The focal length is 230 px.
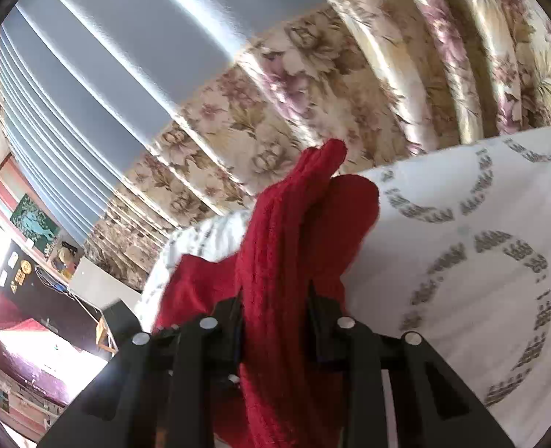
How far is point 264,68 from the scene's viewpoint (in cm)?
30.7

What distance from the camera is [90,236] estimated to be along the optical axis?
1.421 meters

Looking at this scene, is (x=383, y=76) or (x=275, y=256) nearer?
(x=275, y=256)

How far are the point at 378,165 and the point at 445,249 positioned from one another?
0.376m

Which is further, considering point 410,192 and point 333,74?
point 333,74

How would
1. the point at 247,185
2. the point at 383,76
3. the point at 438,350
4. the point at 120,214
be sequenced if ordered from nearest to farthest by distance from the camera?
the point at 438,350 → the point at 383,76 → the point at 247,185 → the point at 120,214

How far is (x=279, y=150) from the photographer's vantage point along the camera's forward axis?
54.9 cm

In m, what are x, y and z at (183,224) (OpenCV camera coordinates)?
(-0.359, 0.004, 0.833)

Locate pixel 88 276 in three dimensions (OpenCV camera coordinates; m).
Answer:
(-1.560, 0.446, 1.369)

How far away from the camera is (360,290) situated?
222 mm

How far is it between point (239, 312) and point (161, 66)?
0.511 meters

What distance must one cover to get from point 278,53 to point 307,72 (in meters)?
0.060

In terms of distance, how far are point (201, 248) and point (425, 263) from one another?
1.478 ft

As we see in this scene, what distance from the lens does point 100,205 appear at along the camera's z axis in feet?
3.636

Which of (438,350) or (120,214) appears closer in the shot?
(438,350)

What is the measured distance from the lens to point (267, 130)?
51.1cm

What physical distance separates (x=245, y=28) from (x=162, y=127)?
426 millimetres

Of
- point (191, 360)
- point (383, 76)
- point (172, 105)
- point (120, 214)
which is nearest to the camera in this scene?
point (191, 360)

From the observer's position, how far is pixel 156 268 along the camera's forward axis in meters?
0.618

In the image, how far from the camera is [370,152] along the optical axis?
47.1cm

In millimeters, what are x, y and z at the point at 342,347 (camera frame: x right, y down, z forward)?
(24, 44, 69)

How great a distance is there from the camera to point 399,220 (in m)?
0.237

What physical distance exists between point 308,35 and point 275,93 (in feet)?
0.472
